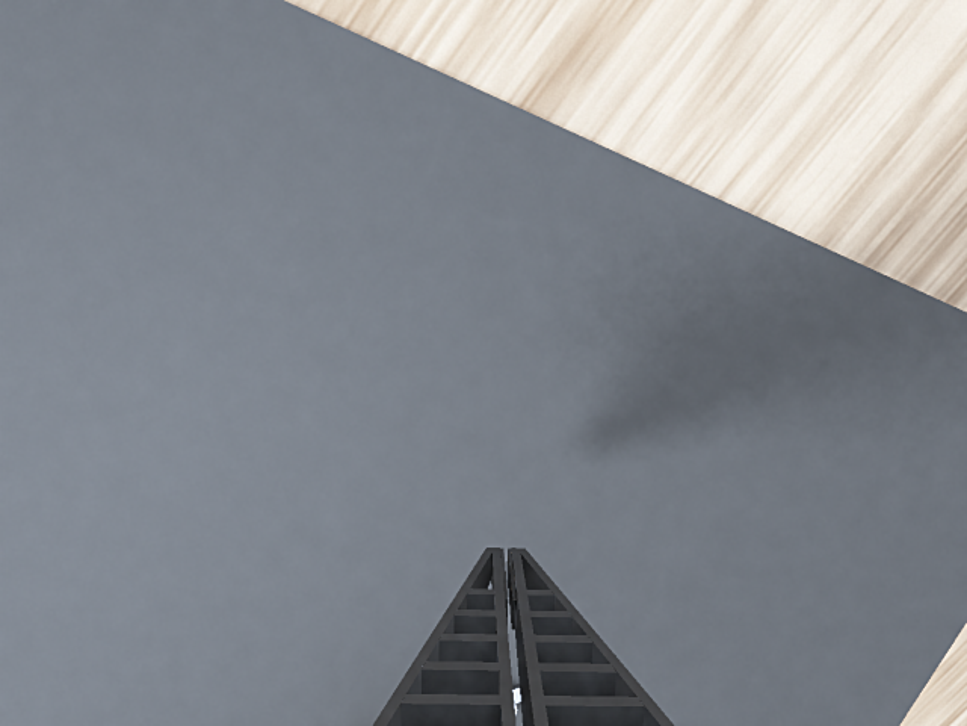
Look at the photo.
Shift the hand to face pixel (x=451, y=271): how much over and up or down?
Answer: 1.7 centimeters to the left, 8.0 centimeters up
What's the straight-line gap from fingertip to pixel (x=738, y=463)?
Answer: ~10.5 centimeters
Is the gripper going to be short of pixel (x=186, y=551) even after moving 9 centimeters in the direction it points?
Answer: No
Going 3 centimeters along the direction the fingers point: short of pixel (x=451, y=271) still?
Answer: Yes
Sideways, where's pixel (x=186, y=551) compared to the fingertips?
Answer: 11.5 centimeters to the left
